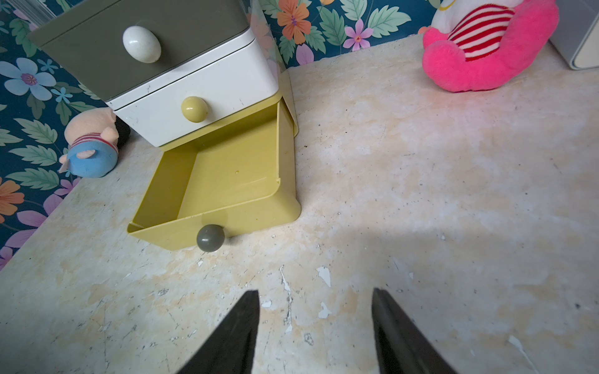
Prompt: The gray knob width? Answer in a sentence.
Response: The gray knob has a width of 2.9 centimeters.

Prompt: From the gray knob near 211,235, how far is the yellow drawer near 223,181? Answer in a sentence.
Response: The gray knob near 211,235 and the yellow drawer near 223,181 are 11.7 centimeters apart.

Prompt: How far away from the viewer does the gray knob sit? Answer in a sentence.
Response: The photo places the gray knob at a depth of 23.0 centimeters.

